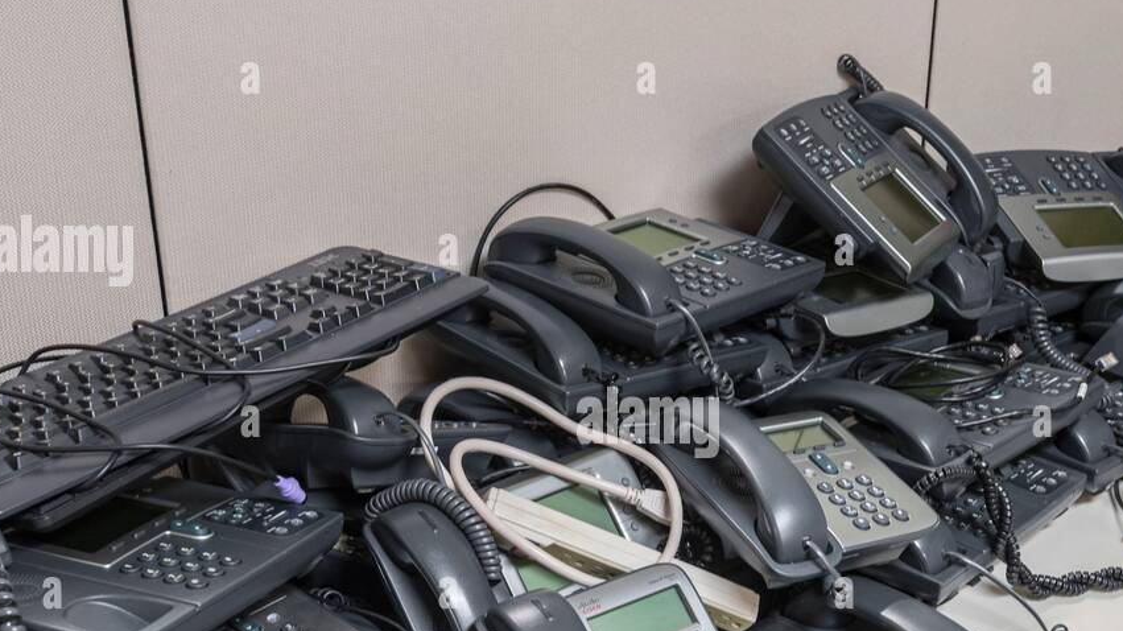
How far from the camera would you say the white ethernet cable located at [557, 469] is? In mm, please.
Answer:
I'd estimate 1455 millimeters.
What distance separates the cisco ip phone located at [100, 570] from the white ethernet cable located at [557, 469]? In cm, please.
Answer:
Looks like 31.4 centimeters.
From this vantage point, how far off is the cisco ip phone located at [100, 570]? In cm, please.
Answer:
Roughly 127.5 centimeters from the viewpoint.
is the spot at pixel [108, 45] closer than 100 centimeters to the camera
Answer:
No
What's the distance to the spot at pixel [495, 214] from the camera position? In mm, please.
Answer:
It's 1672 millimeters away.
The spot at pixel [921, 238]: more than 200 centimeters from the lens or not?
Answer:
No
